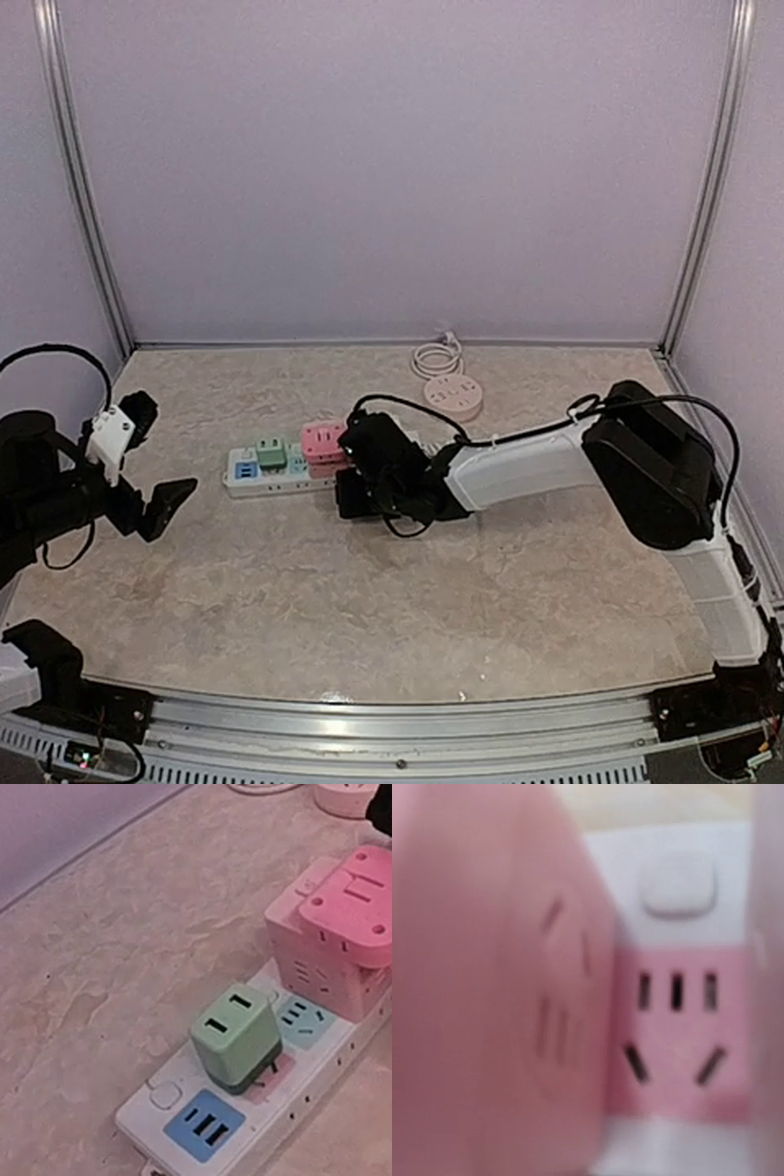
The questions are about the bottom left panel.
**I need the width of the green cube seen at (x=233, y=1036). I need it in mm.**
48

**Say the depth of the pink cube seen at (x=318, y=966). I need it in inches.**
11.8

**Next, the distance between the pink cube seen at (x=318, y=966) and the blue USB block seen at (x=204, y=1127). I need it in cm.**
10.3

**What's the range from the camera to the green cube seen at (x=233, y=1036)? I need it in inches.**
11.0

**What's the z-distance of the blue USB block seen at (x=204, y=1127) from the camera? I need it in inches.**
11.9

